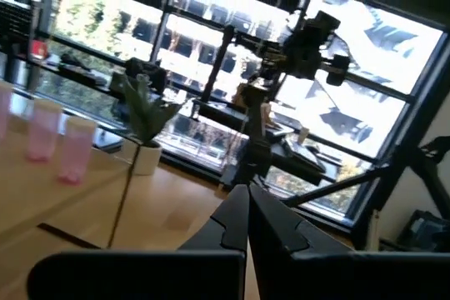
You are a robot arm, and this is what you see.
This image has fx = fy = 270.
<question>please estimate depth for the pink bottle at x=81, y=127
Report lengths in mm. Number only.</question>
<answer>249</answer>
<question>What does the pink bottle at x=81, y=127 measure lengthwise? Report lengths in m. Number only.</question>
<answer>0.066</answer>
